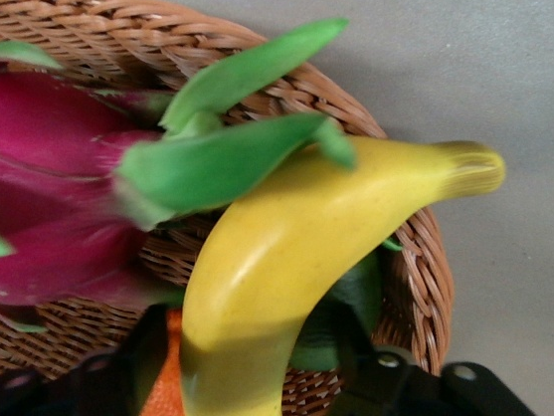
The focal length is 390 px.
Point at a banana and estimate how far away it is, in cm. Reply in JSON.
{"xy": [287, 239], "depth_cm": 10.4}
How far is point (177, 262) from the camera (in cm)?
23.1
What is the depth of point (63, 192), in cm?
12.8
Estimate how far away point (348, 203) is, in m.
0.10
